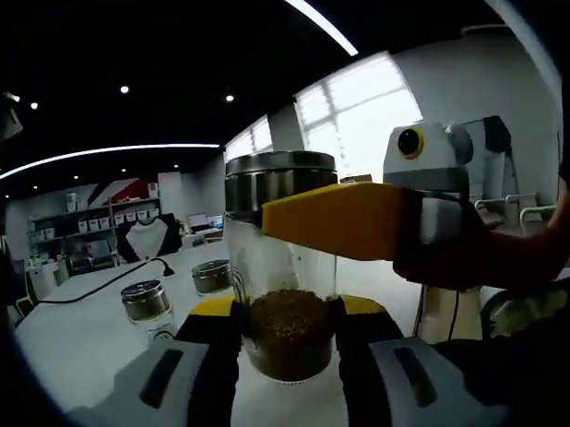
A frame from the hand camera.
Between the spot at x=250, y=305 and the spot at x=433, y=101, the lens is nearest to the spot at x=250, y=305.
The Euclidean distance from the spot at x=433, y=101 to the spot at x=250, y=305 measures 2.450 m.
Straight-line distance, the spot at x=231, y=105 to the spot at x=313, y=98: 1.545 m.
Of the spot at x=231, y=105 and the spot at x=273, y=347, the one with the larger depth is the spot at x=231, y=105.
